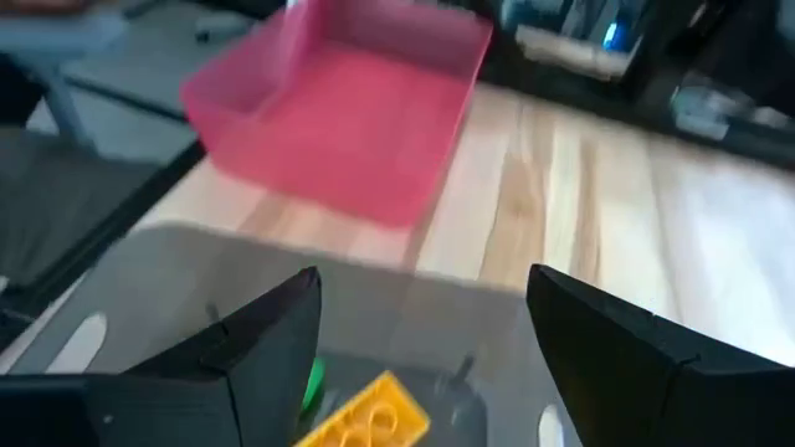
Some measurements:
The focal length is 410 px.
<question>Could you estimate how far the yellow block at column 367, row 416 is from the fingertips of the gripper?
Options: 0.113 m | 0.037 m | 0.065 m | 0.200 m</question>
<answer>0.113 m</answer>
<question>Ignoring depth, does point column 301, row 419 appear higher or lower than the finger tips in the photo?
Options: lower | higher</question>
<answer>lower</answer>
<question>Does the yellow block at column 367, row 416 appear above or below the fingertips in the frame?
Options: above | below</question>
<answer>below</answer>
